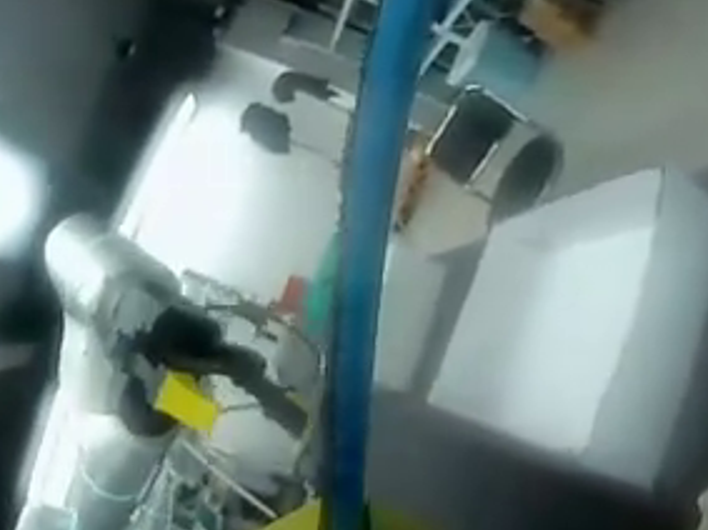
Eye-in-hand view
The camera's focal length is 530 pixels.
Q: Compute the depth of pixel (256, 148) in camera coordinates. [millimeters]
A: 4740 millimeters, roughly.
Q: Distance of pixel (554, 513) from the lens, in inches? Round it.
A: 20 inches or so.
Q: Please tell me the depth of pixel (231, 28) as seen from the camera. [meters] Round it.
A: Estimated at 4.84 meters.
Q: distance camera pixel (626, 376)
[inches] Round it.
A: Depth: 16 inches.
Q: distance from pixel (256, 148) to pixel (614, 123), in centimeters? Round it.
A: roughly 332 centimeters
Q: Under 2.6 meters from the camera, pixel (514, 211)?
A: Yes
